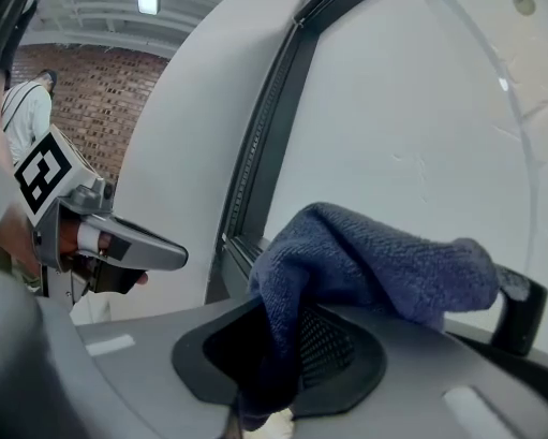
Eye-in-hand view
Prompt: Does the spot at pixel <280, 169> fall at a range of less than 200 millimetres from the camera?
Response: No

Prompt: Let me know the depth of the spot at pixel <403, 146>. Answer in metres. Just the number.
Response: 0.136

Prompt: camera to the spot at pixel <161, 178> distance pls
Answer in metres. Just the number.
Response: 0.352

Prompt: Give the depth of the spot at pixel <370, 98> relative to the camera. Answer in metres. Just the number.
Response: 0.180

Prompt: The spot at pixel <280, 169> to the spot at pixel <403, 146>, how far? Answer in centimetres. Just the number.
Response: 27.8

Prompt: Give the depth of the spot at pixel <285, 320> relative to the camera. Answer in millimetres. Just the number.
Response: 84

